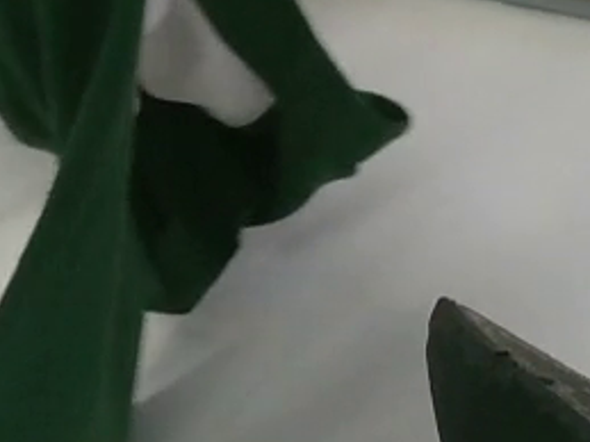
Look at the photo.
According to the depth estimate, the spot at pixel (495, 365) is 0.124 meters from the camera.
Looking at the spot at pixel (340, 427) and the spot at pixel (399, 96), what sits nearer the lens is the spot at pixel (340, 427).
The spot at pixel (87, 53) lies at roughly 0.201 meters from the camera.
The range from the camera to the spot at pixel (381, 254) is 0.492 meters.
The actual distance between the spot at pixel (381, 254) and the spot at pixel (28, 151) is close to 0.240 meters.
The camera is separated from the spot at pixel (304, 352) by 0.466 meters.
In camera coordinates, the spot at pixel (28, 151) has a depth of 0.567 meters.
